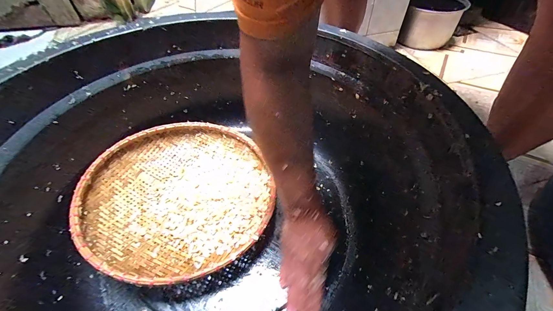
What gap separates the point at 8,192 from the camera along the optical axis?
0.340 m

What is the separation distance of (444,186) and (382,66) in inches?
9.31

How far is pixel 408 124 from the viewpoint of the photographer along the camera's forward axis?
1.262 feet

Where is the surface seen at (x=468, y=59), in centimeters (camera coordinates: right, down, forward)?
(73.6, -36.9, 94.2)

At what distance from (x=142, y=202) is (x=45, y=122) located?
210 millimetres

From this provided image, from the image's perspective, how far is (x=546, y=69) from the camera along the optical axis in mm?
302

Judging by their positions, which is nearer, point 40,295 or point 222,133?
point 40,295

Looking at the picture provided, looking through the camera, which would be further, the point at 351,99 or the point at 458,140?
the point at 351,99

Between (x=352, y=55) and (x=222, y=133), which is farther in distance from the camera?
(x=222, y=133)

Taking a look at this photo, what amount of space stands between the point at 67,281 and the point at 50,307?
0.055m

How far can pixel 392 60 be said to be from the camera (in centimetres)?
41.4

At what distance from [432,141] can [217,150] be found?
44.5 cm

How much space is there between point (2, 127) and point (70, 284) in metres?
0.249

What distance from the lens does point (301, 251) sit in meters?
0.377

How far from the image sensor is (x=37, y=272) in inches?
13.40

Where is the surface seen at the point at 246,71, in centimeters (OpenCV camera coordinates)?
(-3.5, -10.1, 29.3)

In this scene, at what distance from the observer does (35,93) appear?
0.375 m

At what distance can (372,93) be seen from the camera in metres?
0.453

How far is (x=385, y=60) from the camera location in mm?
426

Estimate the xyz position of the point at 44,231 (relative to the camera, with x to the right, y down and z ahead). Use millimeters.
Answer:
(-356, 117, 378)

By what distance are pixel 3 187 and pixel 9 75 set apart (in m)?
0.161

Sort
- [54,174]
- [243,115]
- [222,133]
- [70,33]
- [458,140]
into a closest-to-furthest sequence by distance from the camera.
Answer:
1. [458,140]
2. [54,174]
3. [222,133]
4. [243,115]
5. [70,33]

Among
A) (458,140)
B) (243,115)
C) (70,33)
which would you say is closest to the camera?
(458,140)
